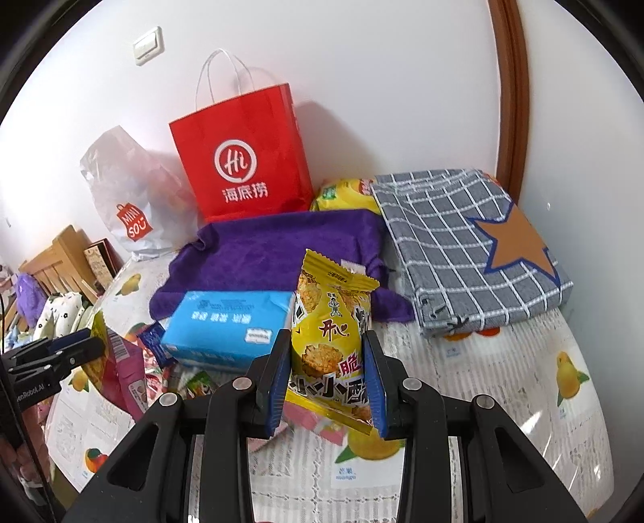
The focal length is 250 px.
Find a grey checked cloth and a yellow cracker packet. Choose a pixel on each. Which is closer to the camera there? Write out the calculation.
Grey checked cloth: at (428, 209), depth ~ 40.2 cm
Yellow cracker packet: at (332, 311), depth ~ 10.0 cm
Comparison: 10.0 < 40.2
Closer to the camera: yellow cracker packet
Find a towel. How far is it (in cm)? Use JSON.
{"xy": [251, 253], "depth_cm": 42.5}
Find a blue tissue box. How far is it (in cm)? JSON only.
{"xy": [220, 331], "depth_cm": 23.6}
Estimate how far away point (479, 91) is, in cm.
35.3
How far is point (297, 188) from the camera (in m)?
0.420
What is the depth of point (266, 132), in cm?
35.1
